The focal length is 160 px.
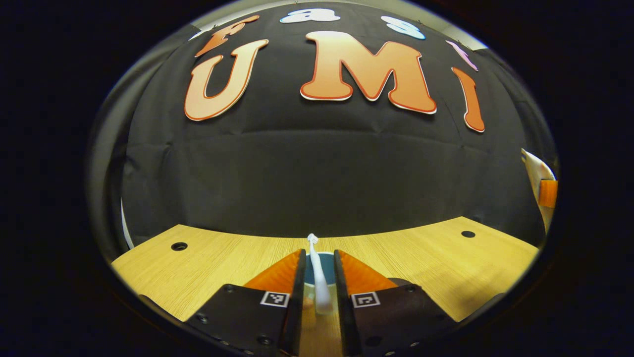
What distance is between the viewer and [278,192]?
407 millimetres

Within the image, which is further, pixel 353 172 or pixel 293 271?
pixel 353 172

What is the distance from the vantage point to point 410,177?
1.296ft

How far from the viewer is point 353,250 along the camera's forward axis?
1.221 feet

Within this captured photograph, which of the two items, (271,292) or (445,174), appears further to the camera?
(445,174)

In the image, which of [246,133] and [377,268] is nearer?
[377,268]

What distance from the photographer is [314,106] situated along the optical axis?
1.141 ft

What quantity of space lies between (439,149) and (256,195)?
554 mm

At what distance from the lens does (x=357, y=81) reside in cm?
31.7

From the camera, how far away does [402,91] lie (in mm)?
316

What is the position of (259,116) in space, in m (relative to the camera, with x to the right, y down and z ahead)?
(-0.149, -0.193, 0.354)

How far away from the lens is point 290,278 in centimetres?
8.8

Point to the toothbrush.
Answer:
(319,277)

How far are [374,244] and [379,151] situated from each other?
28.4 cm

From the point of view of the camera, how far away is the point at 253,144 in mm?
373

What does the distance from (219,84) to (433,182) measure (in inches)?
29.30

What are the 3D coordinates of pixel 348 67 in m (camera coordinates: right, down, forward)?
(0.081, -0.344, 0.305)

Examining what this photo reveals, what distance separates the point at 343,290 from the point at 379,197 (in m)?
0.38
